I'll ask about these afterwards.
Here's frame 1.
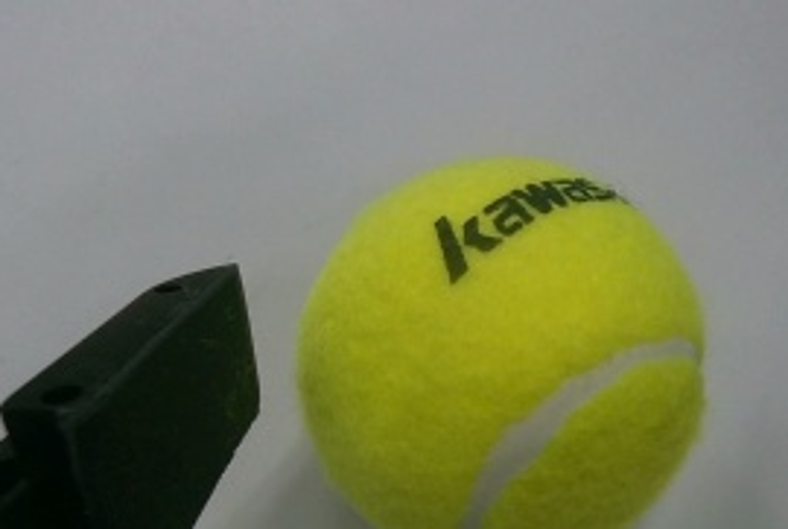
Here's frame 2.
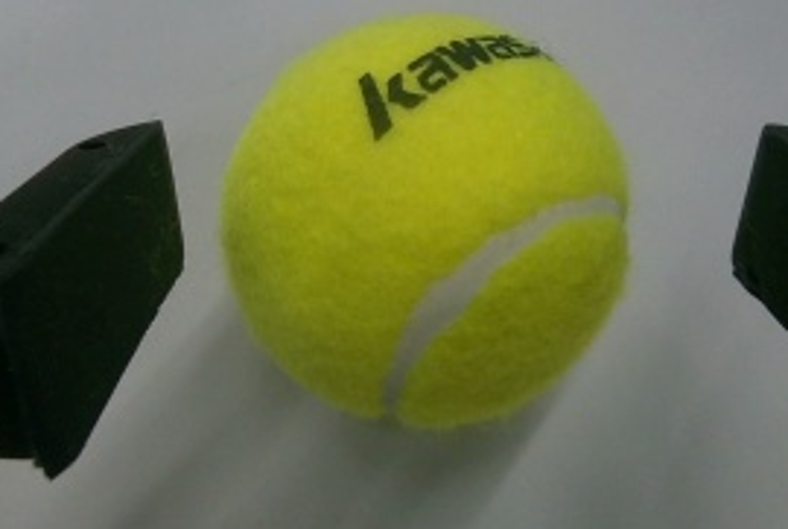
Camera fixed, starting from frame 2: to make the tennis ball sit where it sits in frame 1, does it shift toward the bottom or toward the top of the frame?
toward the bottom
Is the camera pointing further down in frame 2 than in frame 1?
yes
